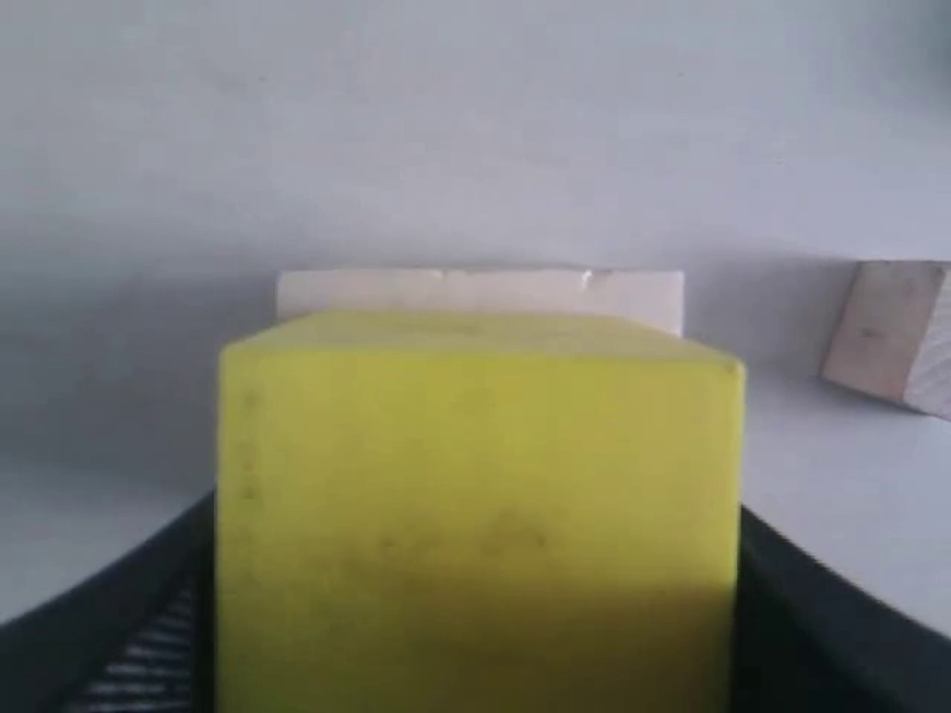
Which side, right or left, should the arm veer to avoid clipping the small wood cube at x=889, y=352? Left.
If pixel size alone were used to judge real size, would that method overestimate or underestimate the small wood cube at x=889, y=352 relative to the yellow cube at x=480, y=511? Underestimate.
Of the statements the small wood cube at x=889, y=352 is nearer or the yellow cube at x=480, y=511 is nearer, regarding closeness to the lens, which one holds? The yellow cube is nearer.
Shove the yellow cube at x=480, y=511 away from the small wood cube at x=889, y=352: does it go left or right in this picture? Left.
